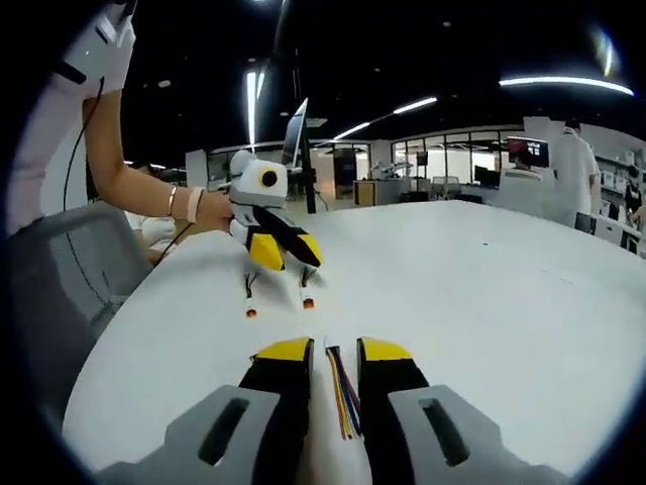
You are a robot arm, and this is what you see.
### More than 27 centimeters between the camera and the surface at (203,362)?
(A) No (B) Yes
A

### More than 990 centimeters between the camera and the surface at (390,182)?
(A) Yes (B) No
B

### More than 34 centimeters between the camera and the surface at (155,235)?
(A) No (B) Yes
B

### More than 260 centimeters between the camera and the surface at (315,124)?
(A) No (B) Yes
B

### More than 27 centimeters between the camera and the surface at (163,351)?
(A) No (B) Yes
A

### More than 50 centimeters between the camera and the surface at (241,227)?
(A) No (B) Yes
A

